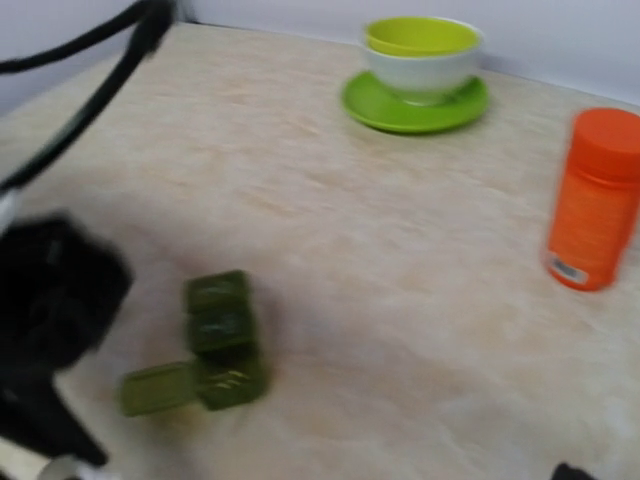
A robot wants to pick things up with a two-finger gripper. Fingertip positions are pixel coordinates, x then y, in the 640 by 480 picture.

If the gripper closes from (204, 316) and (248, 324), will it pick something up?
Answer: No

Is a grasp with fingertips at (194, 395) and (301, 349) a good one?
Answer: No

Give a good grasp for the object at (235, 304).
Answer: [[174, 320], [289, 358]]

